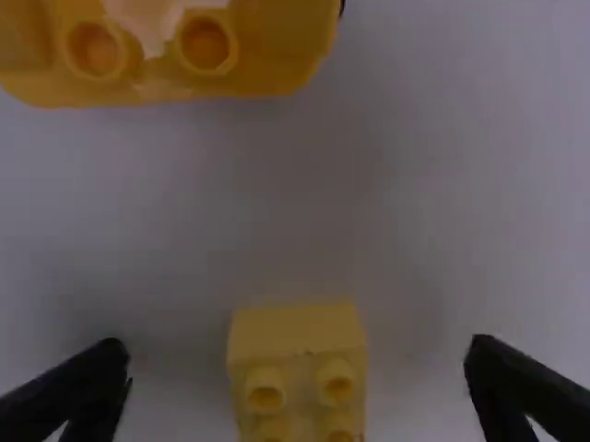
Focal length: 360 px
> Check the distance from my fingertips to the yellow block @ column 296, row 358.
0.018 metres
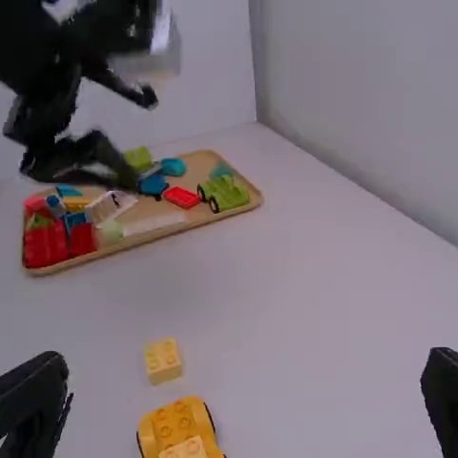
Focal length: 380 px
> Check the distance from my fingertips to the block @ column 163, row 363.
0.291 metres
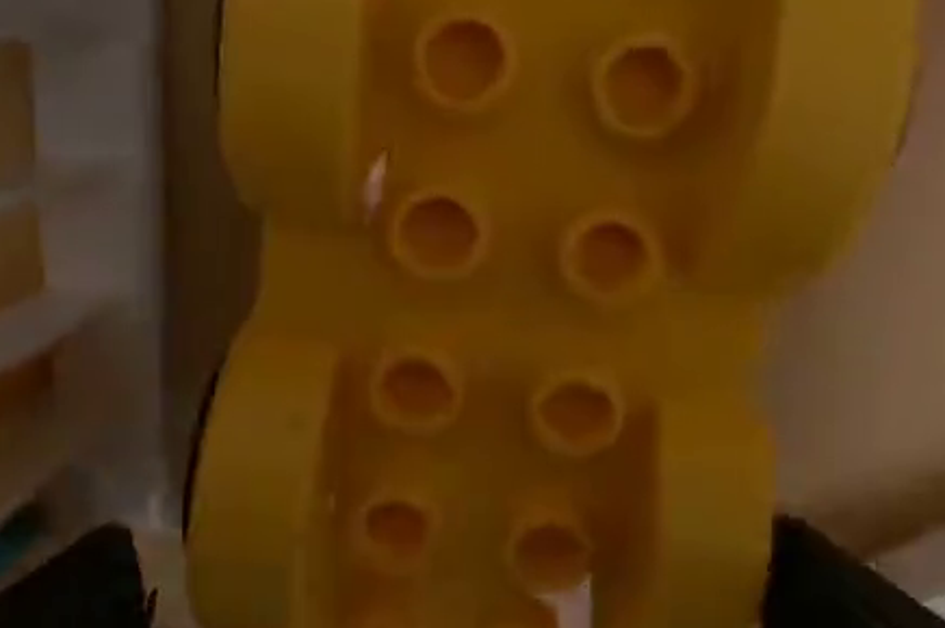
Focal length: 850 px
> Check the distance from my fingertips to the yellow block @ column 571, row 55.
0.058 metres
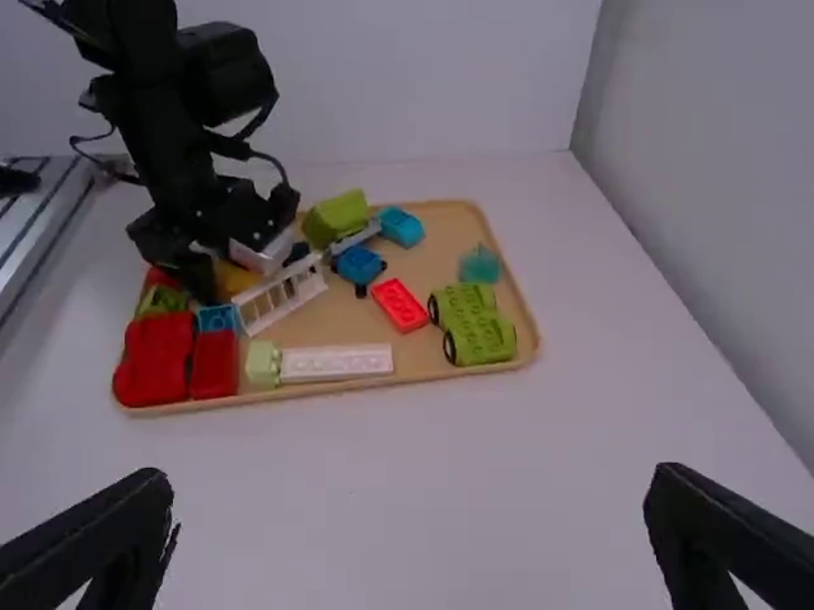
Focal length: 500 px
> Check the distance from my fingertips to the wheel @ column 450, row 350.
0.348 metres
